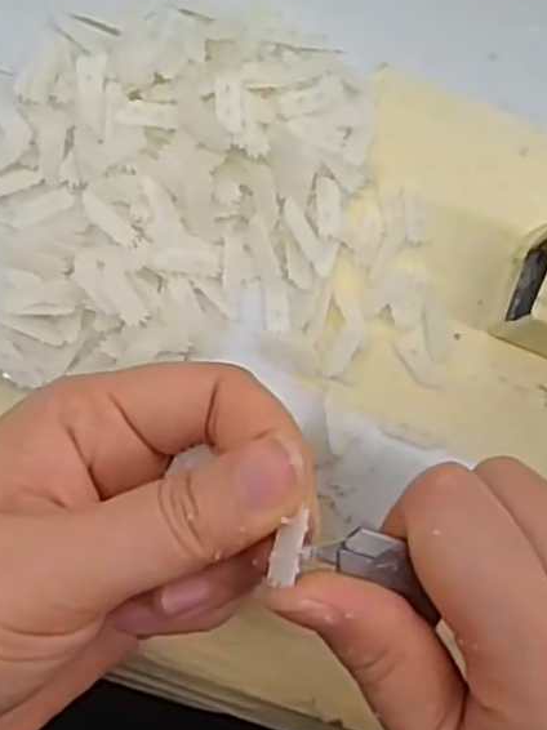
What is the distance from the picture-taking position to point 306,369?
10.07 inches

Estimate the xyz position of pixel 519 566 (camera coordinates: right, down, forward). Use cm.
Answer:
(4.8, 3.9, 16.8)

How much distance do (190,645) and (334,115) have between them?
16.3 centimetres

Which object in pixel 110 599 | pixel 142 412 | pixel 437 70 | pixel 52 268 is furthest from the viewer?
pixel 437 70

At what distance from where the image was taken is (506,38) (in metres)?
0.277

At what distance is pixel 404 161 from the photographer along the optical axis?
26.8 centimetres

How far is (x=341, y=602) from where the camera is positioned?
167 mm

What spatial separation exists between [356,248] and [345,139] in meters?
0.034

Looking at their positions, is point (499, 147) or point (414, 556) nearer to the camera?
point (414, 556)

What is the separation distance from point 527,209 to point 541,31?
0.201 feet

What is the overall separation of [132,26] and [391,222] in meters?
0.101

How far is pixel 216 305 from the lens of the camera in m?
0.254

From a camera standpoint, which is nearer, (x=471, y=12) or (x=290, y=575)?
(x=290, y=575)

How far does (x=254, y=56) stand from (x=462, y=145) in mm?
73

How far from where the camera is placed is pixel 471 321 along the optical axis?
0.264 m

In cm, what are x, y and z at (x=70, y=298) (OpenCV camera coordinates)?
(-5.9, -1.9, 24.6)

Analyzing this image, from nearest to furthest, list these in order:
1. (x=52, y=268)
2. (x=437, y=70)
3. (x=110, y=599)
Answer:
(x=110, y=599) < (x=52, y=268) < (x=437, y=70)

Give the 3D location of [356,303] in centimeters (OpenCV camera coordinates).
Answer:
(2.5, -1.9, 25.8)

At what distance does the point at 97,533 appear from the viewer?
170 millimetres

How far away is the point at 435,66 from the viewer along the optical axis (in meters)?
0.274

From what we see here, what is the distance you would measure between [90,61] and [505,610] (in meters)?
0.192

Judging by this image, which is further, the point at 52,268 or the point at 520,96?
the point at 520,96

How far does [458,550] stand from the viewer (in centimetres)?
16.9
